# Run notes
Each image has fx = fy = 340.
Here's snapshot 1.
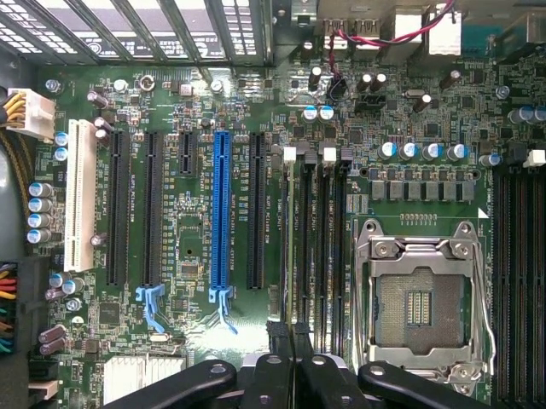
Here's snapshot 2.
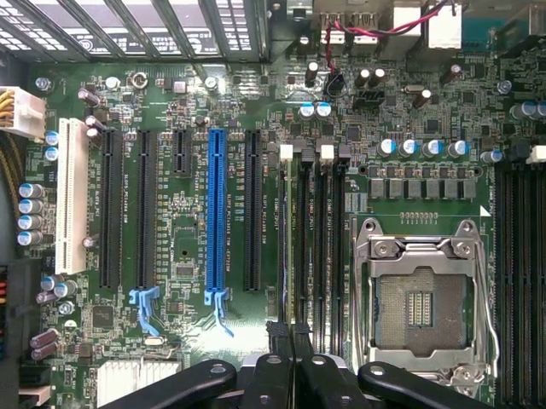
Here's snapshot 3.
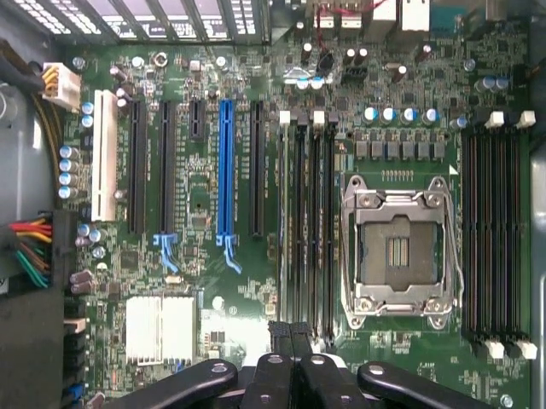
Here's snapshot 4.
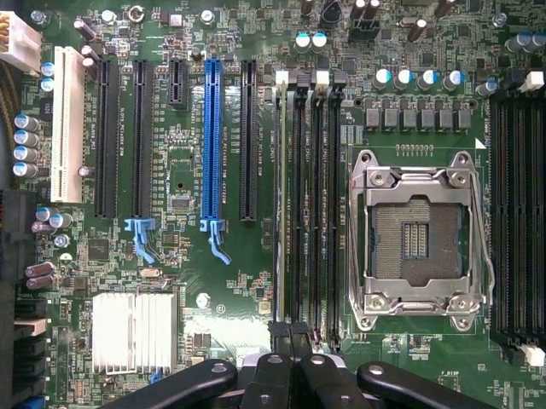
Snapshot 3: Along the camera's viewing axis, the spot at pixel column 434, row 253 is 229 mm out.
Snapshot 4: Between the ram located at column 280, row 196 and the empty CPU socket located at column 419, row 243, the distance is 85 mm.
